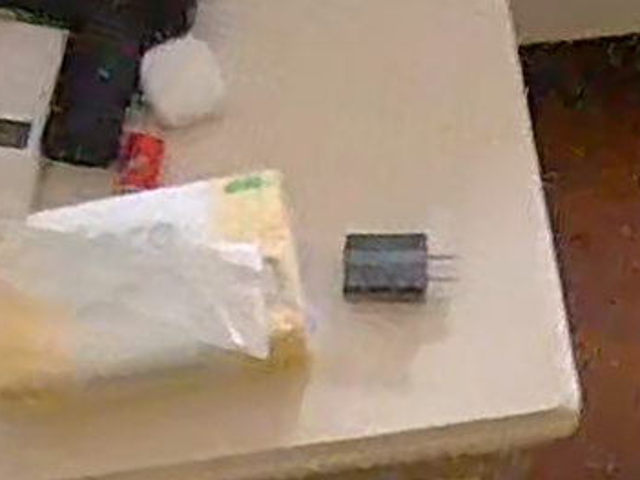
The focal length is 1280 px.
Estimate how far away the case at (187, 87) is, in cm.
77.6
